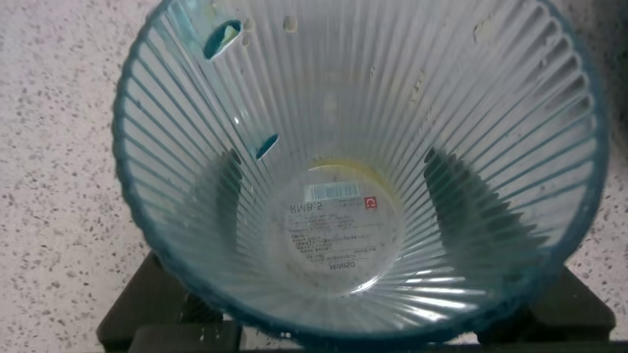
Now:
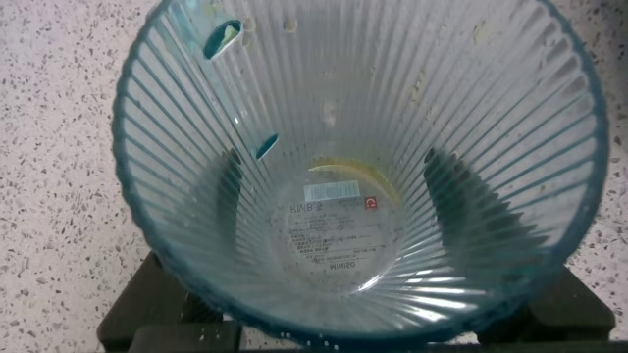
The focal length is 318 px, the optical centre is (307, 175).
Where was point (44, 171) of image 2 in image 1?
[75, 174]
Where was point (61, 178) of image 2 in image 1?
[90, 181]
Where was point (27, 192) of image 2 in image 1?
[59, 193]
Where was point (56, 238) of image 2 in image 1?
[84, 235]
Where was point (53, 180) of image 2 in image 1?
[83, 183]
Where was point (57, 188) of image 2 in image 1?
[86, 190]
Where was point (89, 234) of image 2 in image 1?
[115, 232]
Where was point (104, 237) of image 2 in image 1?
[130, 235]
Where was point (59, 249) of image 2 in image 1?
[87, 245]
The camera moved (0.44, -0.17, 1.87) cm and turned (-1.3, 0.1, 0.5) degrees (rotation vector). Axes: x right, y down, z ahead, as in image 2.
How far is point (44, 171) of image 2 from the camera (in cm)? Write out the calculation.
In image 1: (75, 174)
Lens distortion: small
Corrected for the turn = (75, 174) rotated by (1.3, -0.1, -0.5) degrees = (74, 169)
Shift in x = 74 - 44 = 30 px
Pixels from centre = 74 - 307 = -233 px
Depth = (focal length * move right - pixels from centre * move ahead) / shift = (318 * 0.44 - (-233) * 1.87) / 30 = (139.92 - (-435.71)) / 30 = 575.63 / 30 = 19.2 cm
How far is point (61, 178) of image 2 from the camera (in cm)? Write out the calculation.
In image 1: (90, 181)
Lens distortion: small
Corrected for the turn = (90, 181) rotated by (1.3, -0.1, -0.5) degrees = (89, 176)
Shift in x = 89 - 61 = 28 px
Pixels from centre = 89 - 307 = -218 px
Depth = (focal length * move right - pixels from centre * move ahead) / shift = (318 * 0.44 - (-218) * 1.87) / 28 = (139.92 - (-407.66)) / 28 = 547.58 / 28 = 19.6 cm
